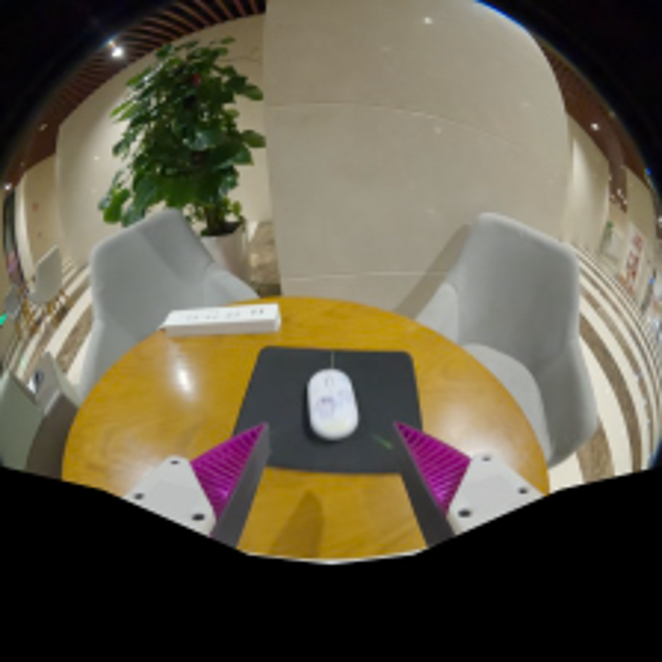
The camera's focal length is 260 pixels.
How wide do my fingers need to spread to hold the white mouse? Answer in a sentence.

I'd estimate 5.5cm.

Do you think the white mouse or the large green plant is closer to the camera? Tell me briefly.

The white mouse, it seems.

